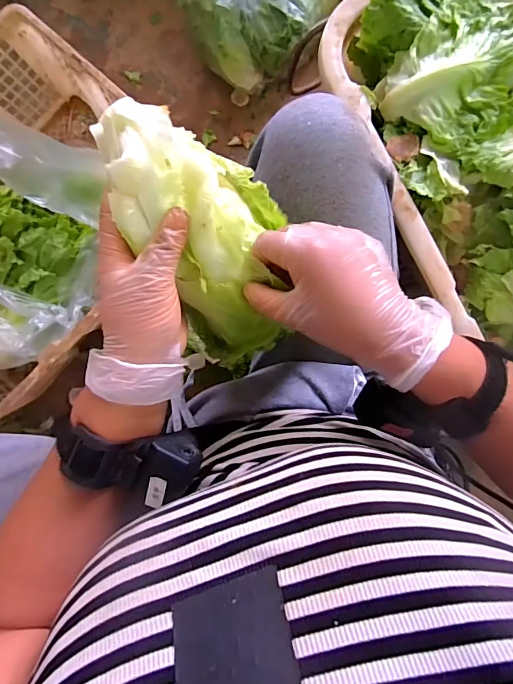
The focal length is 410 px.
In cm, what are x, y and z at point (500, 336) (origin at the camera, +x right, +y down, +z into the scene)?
(29.2, -0.8, 47.5)

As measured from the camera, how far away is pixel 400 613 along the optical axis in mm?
180

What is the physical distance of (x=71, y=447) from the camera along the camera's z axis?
11.69 inches

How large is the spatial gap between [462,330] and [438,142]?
0.638 ft

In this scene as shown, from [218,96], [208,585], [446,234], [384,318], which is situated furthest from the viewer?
[218,96]

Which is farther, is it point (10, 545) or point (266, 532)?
point (10, 545)

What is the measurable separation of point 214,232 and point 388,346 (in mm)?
141

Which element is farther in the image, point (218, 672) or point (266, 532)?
point (266, 532)

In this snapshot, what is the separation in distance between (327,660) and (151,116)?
293 millimetres

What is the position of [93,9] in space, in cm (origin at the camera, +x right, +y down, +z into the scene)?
(-31.0, -64.0, 75.4)

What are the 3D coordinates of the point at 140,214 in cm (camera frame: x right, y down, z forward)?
(-7.6, -8.6, 27.3)

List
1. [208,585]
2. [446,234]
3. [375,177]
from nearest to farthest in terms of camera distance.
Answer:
[208,585] < [375,177] < [446,234]

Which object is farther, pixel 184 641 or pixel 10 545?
pixel 10 545

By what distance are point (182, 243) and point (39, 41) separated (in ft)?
1.701

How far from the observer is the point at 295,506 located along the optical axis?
8.62 inches

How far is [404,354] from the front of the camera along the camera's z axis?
0.248 metres

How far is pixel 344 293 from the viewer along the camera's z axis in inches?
9.90

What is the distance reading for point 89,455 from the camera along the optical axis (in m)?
0.292

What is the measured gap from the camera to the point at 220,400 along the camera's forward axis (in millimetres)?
431

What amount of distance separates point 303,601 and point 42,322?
48.6 centimetres

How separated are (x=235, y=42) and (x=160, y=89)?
0.205 metres

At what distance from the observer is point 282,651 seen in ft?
0.604

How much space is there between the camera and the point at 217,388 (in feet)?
1.444
